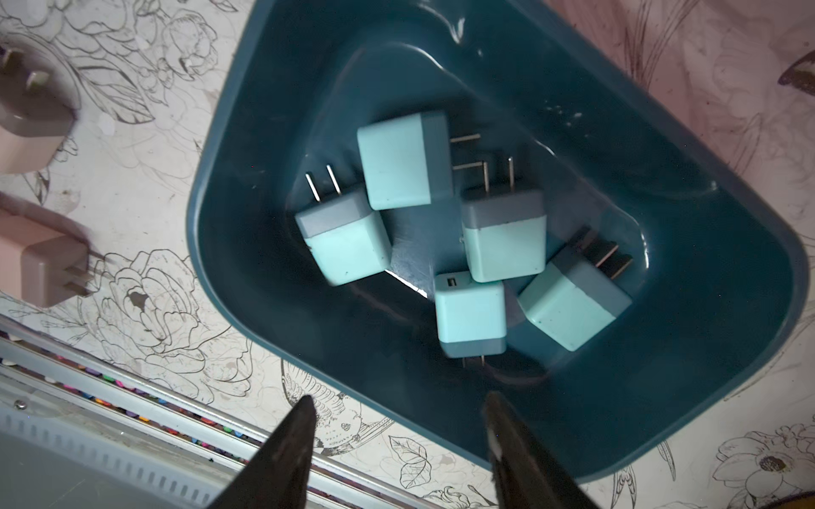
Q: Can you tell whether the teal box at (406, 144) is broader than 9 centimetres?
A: no
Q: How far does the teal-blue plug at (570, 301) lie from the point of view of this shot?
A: 17 centimetres
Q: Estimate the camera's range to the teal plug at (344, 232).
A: 16 centimetres
